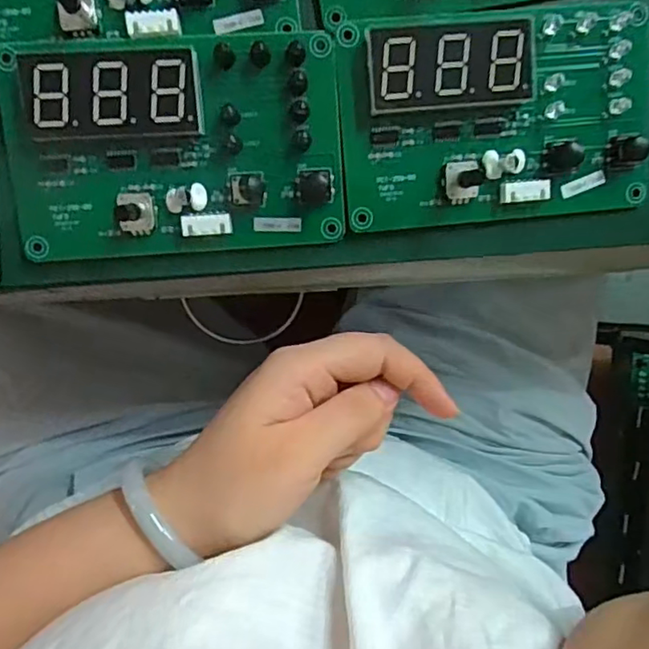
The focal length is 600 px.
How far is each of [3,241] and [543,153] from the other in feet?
0.689

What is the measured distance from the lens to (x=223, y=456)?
0.762 feet

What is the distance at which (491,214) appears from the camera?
0.781 ft

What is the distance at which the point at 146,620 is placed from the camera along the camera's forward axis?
7.71 inches

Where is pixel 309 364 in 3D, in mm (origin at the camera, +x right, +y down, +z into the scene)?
(-6, 16, 244)

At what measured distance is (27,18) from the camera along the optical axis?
221 millimetres

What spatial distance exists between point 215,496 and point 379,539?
6.9cm

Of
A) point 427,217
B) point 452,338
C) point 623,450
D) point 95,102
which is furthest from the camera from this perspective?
point 623,450

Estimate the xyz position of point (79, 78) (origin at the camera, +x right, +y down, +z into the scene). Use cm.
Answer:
(-8.5, -8.5, 21.3)

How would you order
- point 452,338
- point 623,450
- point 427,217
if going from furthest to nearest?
point 623,450
point 452,338
point 427,217

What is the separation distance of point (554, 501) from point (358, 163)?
29.8cm

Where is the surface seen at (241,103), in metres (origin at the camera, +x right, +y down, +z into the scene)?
(-0.031, -0.082, 0.225)

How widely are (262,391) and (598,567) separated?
0.853m

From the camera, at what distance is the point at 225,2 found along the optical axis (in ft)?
0.732

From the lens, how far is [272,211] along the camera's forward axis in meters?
0.233

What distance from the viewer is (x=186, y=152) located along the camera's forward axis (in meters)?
0.227

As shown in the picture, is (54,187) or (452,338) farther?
(452,338)

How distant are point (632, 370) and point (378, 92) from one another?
774 millimetres

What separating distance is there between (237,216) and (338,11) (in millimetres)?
85

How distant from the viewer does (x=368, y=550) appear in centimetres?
23.3

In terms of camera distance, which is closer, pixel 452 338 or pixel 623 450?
pixel 452 338

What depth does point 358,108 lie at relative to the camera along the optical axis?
228 mm

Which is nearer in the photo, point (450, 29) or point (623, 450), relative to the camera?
point (450, 29)
